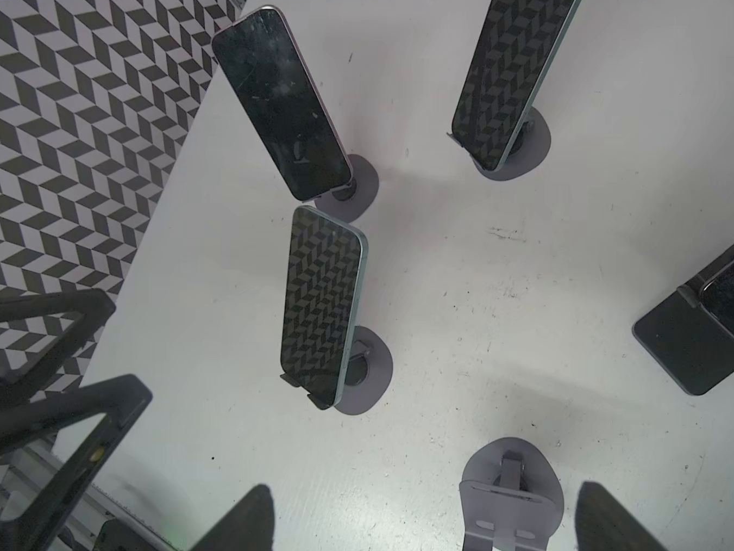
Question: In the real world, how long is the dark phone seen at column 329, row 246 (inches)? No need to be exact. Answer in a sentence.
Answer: Along its longest axis, the dark phone seen at column 329, row 246 measures 6 inches.

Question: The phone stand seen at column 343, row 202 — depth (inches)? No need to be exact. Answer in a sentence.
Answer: The depth of the phone stand seen at column 343, row 202 is 17 inches.

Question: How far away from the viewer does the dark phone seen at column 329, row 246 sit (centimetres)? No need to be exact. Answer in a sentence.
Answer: In this image, the depth of the dark phone seen at column 329, row 246 is roughly 27 centimetres.

